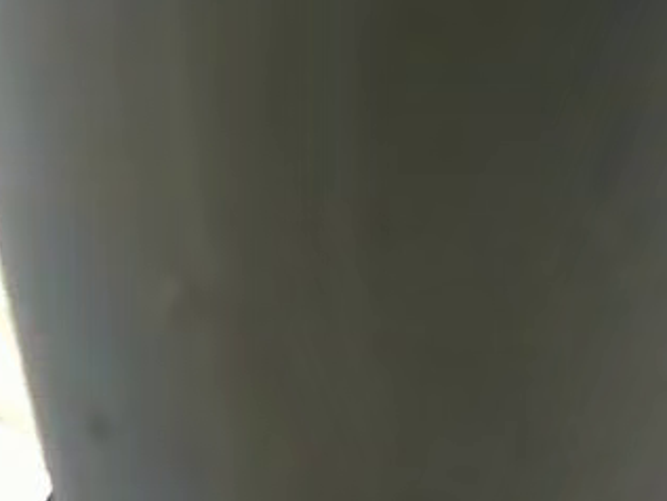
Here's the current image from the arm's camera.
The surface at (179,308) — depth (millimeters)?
49

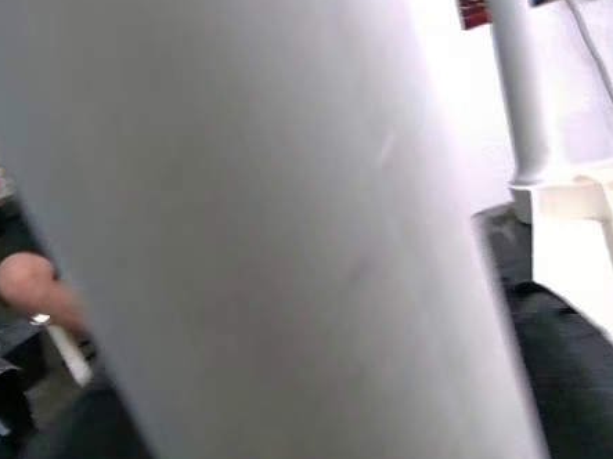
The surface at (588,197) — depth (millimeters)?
418

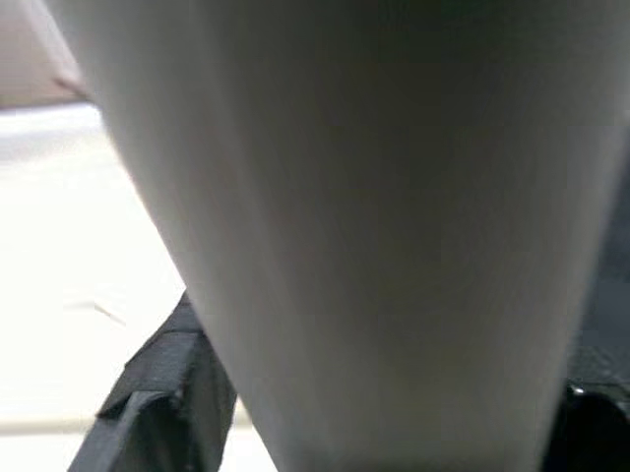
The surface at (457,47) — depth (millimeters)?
38

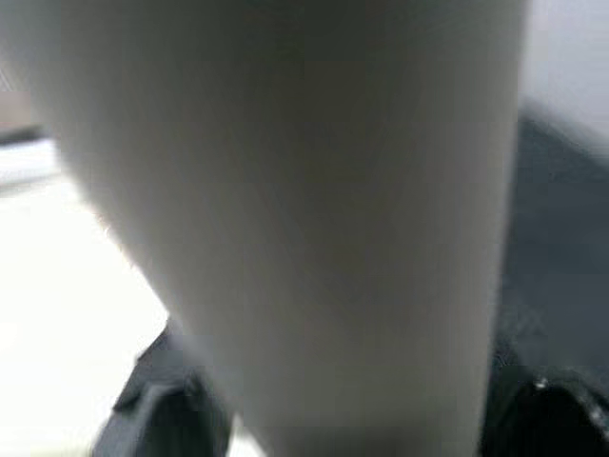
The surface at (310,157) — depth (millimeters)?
40

